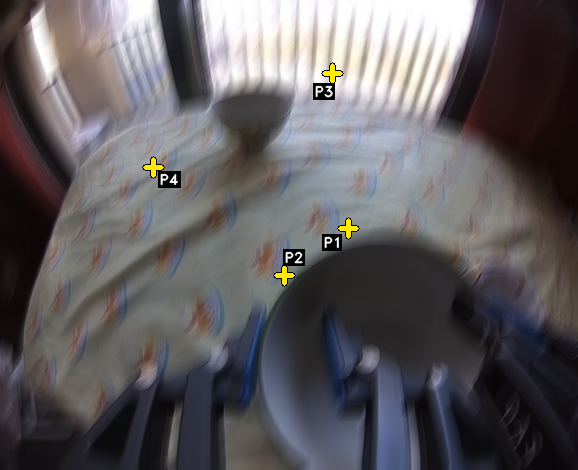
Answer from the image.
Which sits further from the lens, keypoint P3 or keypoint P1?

Keypoint P3

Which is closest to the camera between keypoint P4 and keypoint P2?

Keypoint P2

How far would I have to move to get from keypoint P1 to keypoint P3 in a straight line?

76.4 inches

